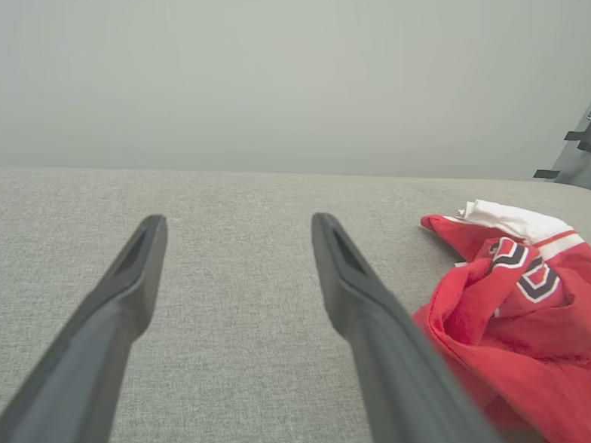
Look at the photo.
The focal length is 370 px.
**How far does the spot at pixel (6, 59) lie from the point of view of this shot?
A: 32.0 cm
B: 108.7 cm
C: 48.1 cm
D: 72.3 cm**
C: 48.1 cm

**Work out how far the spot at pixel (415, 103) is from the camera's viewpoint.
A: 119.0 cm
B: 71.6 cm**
B: 71.6 cm

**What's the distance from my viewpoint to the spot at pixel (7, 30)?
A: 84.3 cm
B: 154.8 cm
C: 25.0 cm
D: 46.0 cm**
D: 46.0 cm

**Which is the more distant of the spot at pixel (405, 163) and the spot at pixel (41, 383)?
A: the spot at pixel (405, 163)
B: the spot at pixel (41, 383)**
A: the spot at pixel (405, 163)

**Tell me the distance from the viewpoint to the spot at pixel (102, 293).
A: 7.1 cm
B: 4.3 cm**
A: 7.1 cm

